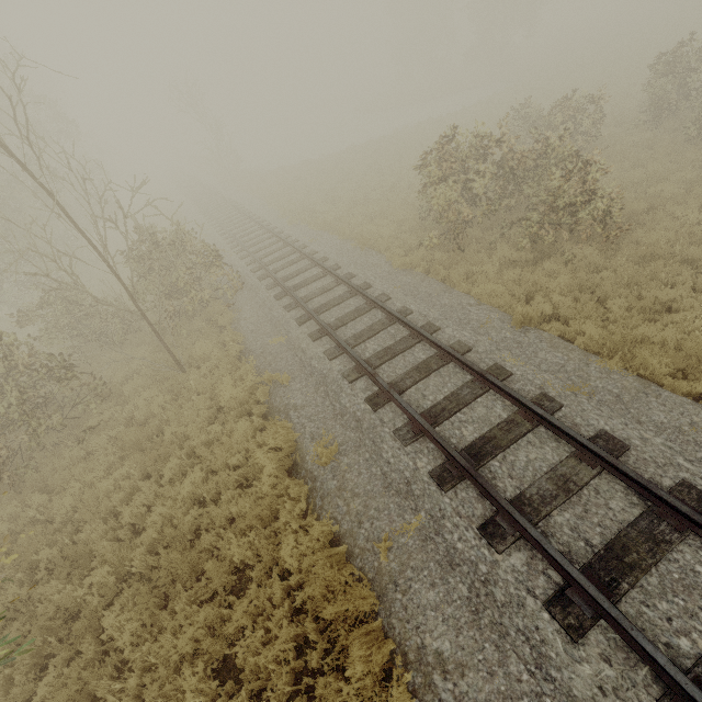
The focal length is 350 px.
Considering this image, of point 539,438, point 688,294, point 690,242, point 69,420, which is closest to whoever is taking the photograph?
point 539,438

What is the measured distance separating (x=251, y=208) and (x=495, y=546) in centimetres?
2237

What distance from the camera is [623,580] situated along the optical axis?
155 inches

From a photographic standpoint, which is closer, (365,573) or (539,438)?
(365,573)

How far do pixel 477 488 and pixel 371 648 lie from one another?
2.45 m

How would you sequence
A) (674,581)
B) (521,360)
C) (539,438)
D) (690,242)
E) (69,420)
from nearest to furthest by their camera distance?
(674,581) < (539,438) < (521,360) < (690,242) < (69,420)

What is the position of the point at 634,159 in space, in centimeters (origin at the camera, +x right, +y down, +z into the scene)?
(1009, -681, 1249)

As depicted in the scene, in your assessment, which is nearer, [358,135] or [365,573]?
[365,573]

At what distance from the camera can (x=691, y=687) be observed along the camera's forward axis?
3.15 meters

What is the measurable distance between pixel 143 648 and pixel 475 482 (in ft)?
17.9

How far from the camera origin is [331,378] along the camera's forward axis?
26.1 ft

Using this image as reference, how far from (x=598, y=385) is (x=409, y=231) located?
9.59 meters

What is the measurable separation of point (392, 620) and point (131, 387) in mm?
9792

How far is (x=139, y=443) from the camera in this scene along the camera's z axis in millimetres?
8492

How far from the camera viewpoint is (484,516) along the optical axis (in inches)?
193

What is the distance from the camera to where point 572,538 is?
14.5 feet

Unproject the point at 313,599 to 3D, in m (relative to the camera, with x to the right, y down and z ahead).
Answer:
(-0.56, 3.68, 5.20)

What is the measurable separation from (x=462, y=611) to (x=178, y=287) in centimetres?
1219

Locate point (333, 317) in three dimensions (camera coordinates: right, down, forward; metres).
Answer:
(-0.48, -0.94, 9.85)

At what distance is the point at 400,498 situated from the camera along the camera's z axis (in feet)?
18.3

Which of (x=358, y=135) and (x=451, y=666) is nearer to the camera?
(x=451, y=666)

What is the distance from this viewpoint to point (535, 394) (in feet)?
20.2

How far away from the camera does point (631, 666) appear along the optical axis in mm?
3492
